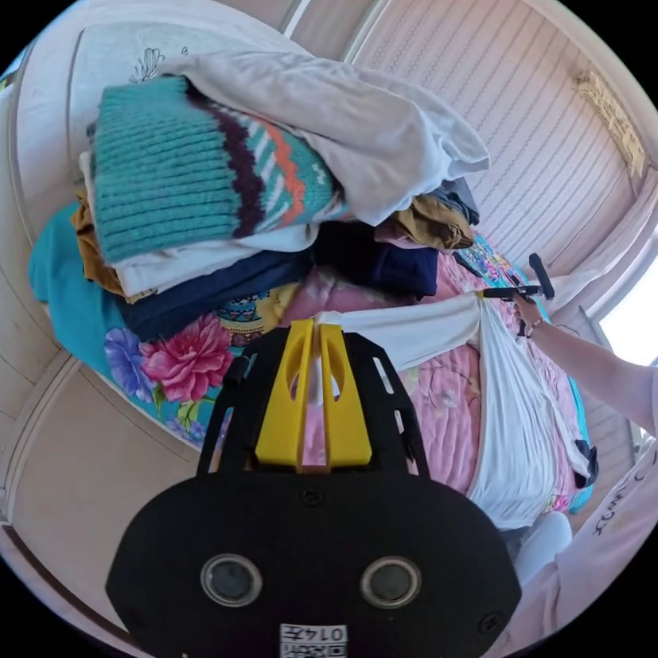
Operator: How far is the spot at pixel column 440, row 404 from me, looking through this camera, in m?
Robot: 0.422 m
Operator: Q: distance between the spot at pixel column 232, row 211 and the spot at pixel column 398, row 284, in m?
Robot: 0.377 m
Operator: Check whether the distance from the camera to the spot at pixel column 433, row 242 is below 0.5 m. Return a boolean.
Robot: True
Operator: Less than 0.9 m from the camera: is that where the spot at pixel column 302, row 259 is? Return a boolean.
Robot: True
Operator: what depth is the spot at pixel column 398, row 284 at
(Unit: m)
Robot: 0.461 m
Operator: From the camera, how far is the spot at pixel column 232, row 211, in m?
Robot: 0.164 m
